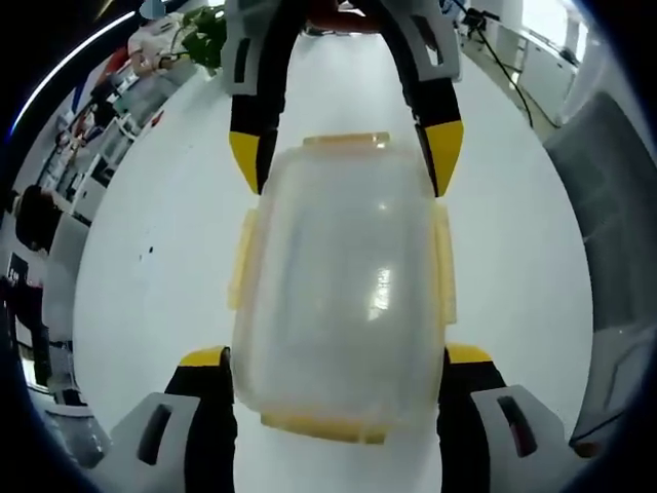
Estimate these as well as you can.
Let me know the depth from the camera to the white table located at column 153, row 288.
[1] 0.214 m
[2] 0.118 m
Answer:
1
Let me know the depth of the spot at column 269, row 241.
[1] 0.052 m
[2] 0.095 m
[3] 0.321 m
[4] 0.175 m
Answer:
4
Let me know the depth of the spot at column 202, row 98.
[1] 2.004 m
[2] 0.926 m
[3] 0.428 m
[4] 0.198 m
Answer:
3
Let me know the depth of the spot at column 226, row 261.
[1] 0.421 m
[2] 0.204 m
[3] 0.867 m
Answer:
2
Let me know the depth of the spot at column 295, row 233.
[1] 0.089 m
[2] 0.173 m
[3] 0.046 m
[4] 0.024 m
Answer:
2
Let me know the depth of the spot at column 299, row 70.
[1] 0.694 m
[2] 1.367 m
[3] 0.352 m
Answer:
3
